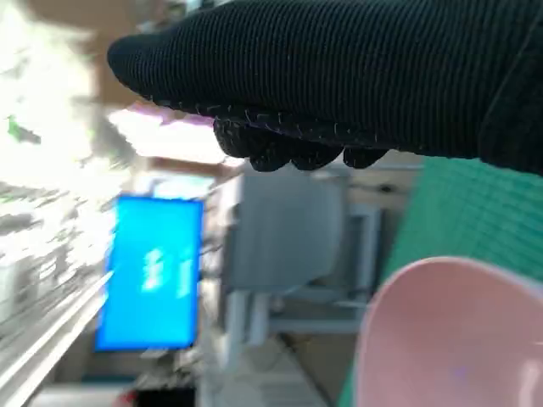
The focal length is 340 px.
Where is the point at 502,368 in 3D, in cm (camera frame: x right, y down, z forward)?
(13.1, 9.4, 19.2)

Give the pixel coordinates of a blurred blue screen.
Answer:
(153, 271)

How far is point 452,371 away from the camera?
0.208 meters

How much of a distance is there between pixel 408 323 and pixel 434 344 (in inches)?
0.75

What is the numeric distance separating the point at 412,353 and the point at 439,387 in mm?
23

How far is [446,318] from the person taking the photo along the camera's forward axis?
21.0 cm

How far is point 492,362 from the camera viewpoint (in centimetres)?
19.5

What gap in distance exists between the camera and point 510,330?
0.187m

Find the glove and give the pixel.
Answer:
(339,76)

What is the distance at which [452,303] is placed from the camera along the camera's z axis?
0.204m

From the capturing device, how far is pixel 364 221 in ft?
4.584

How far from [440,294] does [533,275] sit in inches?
4.32

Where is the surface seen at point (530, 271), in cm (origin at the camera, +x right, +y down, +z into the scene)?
(20.0, 5.3, 26.2)

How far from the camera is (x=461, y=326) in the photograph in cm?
20.4

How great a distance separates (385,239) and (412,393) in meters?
1.295

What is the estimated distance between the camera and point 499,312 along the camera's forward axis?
18.8 cm
